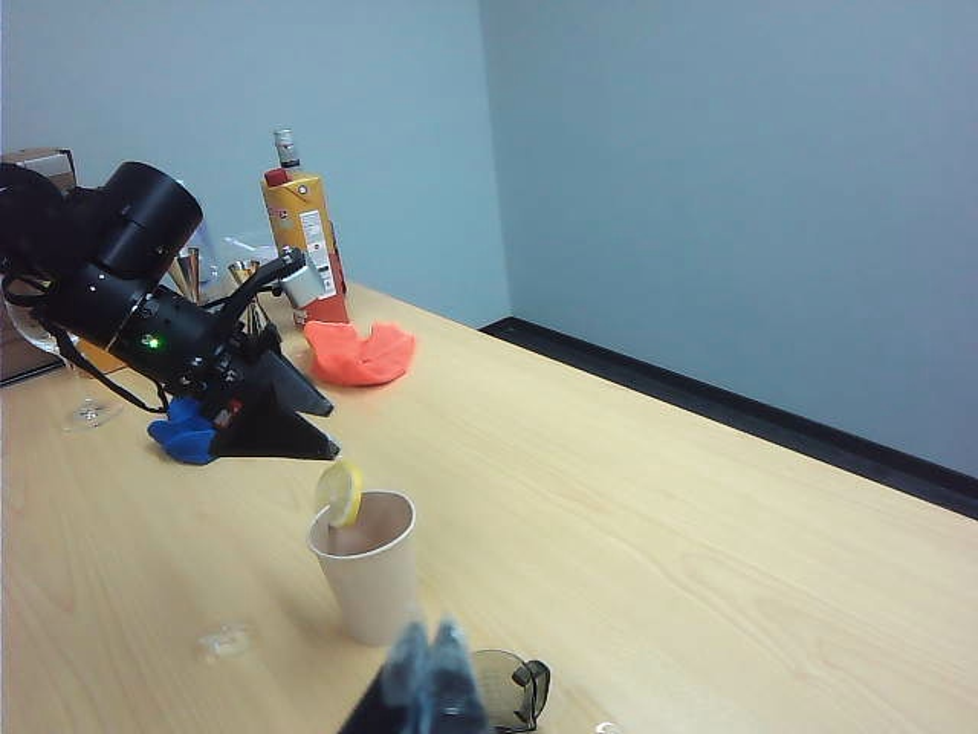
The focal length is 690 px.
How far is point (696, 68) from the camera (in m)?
1.823
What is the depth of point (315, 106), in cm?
210.5
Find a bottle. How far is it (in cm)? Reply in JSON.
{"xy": [306, 228], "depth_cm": 100.8}
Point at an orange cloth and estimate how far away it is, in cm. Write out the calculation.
Position in the image: (361, 350)
Edge pixels: (312, 354), (414, 354)
Span in pixels = 414 − 312 = 102 px
Physical span ≈ 13.6 cm
Distance from the camera = focal length × physical span / span in pixels = 690 × 13.6 / 102 = 92.0 cm
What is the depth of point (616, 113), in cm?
209.1
